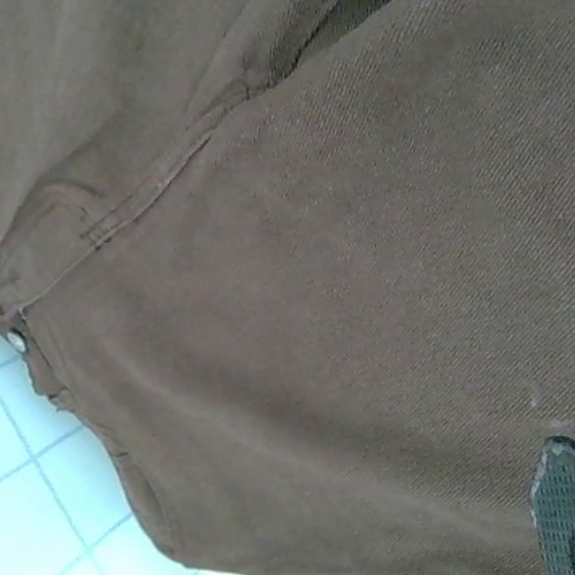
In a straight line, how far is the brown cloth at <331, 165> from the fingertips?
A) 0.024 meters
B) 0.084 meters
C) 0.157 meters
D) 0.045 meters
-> C
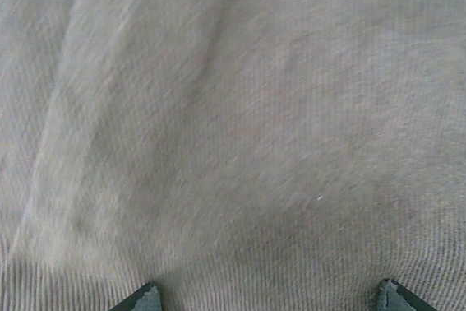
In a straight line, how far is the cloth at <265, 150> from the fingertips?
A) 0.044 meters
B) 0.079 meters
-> A
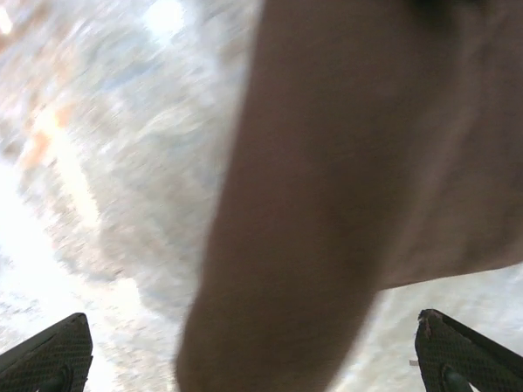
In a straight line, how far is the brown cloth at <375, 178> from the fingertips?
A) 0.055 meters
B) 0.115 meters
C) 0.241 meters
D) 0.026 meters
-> B
